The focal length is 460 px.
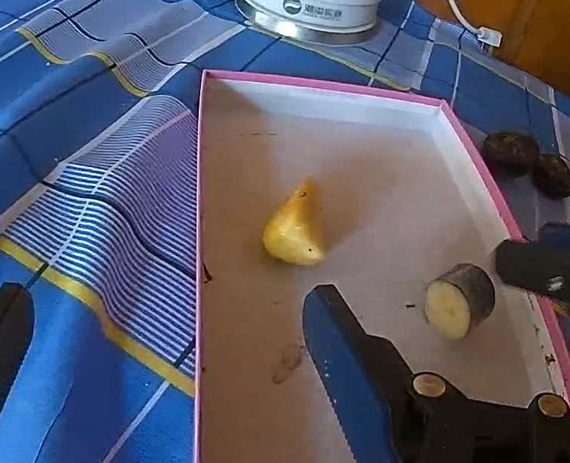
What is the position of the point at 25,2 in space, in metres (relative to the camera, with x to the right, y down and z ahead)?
(-0.254, -0.230, 0.370)

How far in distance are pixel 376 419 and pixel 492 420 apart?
2.5 centimetres

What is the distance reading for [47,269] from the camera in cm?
20.1

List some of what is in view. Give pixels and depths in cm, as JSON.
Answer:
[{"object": "shallow tray", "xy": [321, 108], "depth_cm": 31.7}, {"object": "cut chunk", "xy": [459, 300], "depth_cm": 21.5}]

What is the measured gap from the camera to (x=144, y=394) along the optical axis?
18.1cm

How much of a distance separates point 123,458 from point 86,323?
2.36 inches

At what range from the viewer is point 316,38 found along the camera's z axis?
412 mm

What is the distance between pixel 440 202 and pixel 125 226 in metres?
0.199

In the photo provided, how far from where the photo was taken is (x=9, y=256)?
19.8cm

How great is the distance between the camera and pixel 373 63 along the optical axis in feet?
1.326

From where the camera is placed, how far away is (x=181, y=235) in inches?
9.16

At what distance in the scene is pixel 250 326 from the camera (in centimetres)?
21.0

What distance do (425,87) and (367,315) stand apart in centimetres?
25.2

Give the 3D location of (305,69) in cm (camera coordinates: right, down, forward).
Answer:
(2.1, -13.4, 37.3)

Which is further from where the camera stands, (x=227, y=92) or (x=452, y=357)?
(x=227, y=92)

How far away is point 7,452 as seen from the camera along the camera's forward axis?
0.474 feet

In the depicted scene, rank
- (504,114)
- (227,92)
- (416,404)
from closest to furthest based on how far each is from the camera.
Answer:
(416,404), (227,92), (504,114)
